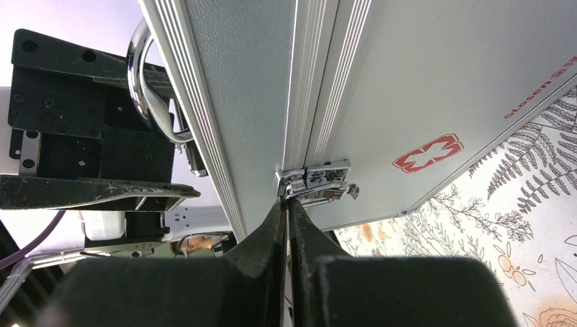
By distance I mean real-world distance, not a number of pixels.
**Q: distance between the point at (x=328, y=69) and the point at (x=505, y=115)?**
4.0 in

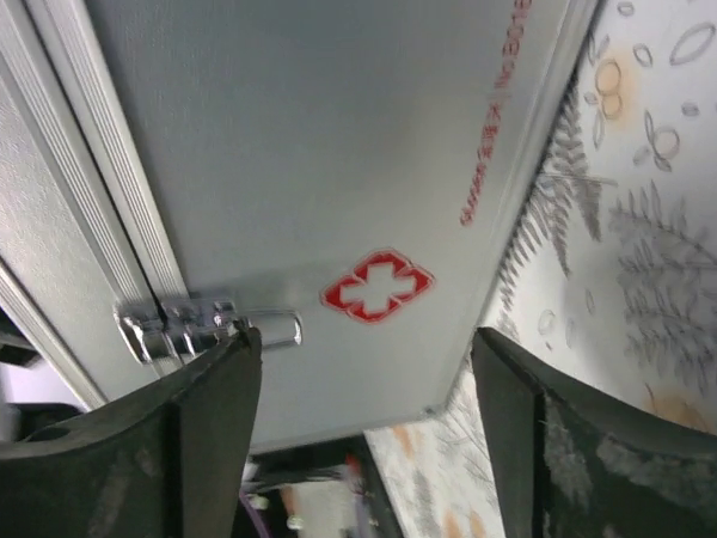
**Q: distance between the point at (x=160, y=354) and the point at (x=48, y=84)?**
3.4 in

